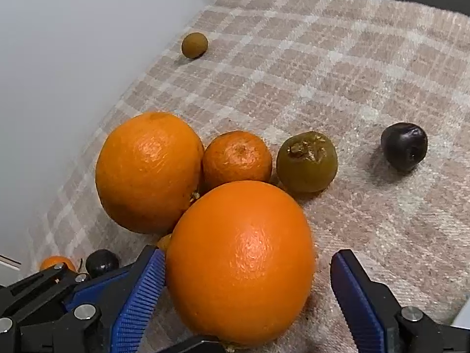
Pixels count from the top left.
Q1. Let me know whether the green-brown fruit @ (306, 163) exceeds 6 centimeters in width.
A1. Nope.

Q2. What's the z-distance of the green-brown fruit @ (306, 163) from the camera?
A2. 14.6 centimeters.

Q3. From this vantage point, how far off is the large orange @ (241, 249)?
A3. 10.6 centimeters.

